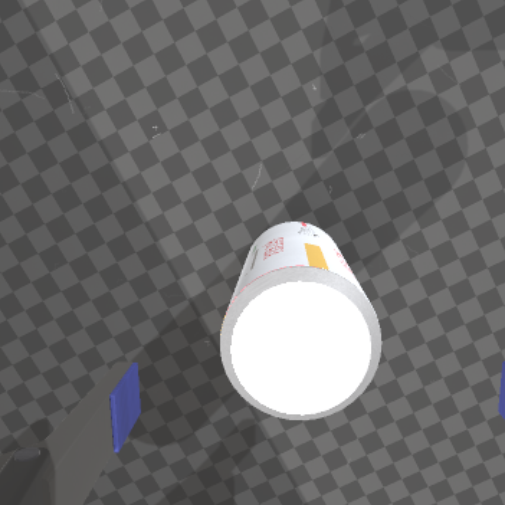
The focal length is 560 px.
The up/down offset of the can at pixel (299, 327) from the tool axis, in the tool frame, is 0.013 metres up.
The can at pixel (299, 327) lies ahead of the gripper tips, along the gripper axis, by 0.017 metres.
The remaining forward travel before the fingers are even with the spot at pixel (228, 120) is 0.151 metres.
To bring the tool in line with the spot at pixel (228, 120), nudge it left.
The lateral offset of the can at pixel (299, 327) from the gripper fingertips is 0.005 metres left.
